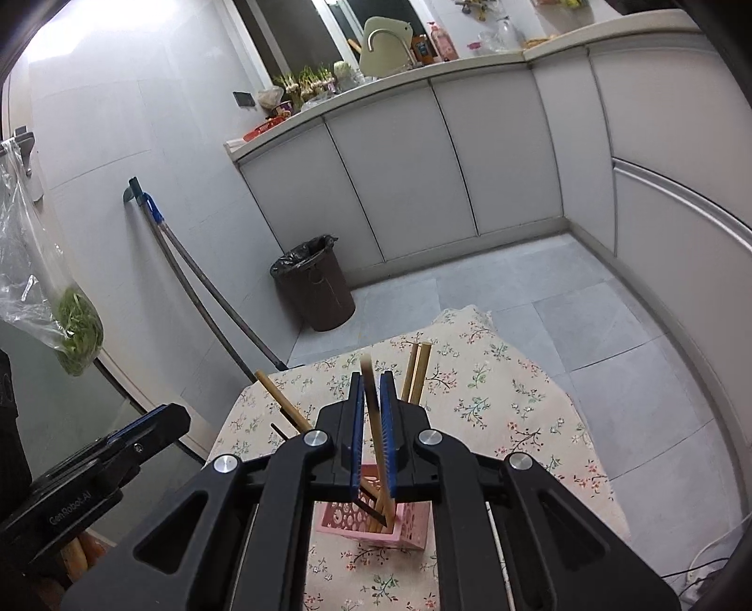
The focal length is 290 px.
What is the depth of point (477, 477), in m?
0.062
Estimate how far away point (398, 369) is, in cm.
44.0
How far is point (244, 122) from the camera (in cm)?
105.4
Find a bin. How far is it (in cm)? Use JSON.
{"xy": [309, 277], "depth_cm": 98.0}
